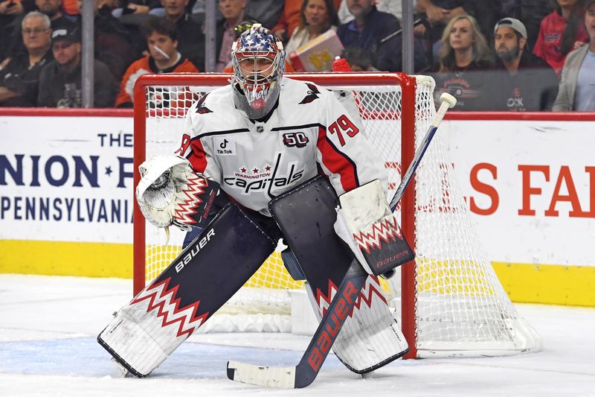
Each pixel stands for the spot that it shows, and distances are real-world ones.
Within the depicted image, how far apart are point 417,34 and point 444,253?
11.2 feet

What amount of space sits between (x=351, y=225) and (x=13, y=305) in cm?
473

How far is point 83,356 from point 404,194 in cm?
133

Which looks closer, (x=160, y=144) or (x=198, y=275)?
(x=198, y=275)

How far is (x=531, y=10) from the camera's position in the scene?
13953 millimetres

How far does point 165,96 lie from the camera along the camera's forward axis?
13219 millimetres

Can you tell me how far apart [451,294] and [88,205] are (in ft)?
16.1

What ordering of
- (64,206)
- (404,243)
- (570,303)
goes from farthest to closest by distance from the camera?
1. (64,206)
2. (570,303)
3. (404,243)

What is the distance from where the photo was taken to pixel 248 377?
8805mm

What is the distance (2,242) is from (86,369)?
6.54 meters

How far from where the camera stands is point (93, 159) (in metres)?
15.5

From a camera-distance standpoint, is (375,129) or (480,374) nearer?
(480,374)

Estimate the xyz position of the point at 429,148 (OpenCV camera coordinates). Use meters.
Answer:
(0.52, -0.20, 10.72)

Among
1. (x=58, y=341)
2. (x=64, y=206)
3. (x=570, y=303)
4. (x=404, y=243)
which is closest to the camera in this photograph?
(x=404, y=243)

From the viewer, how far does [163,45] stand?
54.4 ft

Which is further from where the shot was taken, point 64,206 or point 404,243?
point 64,206

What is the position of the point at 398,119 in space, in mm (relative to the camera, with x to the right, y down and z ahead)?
(414, -324, 11258)

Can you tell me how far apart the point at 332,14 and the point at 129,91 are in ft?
5.71

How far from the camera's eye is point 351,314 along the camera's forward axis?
9211 millimetres

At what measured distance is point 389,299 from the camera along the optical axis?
11344 millimetres

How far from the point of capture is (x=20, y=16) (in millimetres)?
17719

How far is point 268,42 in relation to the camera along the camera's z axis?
8.93m

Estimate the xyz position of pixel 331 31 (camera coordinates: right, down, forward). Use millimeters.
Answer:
(190, -937, 15406)
